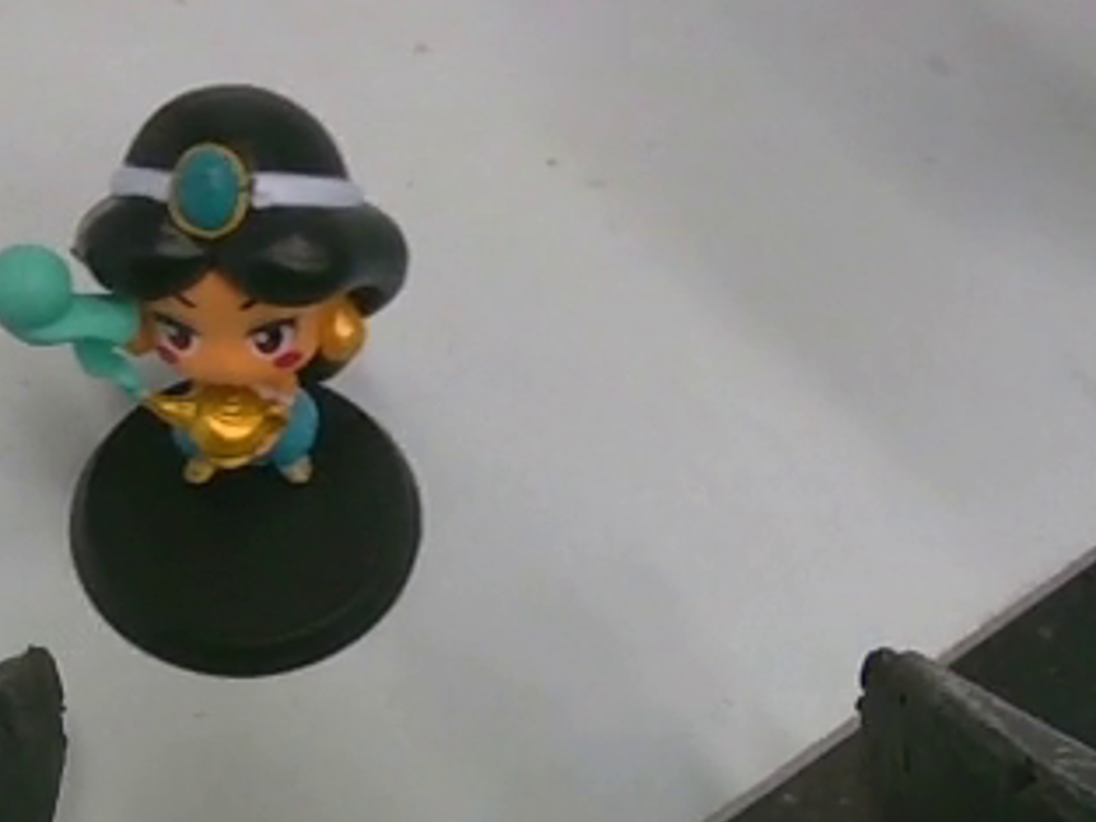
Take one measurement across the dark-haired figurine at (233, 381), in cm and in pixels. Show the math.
Physical span ≈ 6.8 cm
Endpoints: (144, 127), (328, 652)
Span in pixels = √((328 - 144)² + (652 - 127)²) = 556 px
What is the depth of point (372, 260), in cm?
15.0
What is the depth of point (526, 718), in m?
0.176
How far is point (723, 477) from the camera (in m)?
0.198
